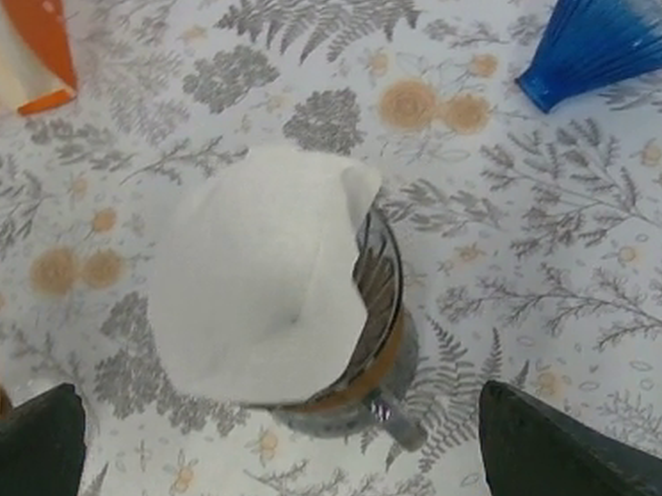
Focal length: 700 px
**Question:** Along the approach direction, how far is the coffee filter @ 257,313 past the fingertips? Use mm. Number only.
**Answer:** 101

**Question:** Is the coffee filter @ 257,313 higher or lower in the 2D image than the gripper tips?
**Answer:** higher

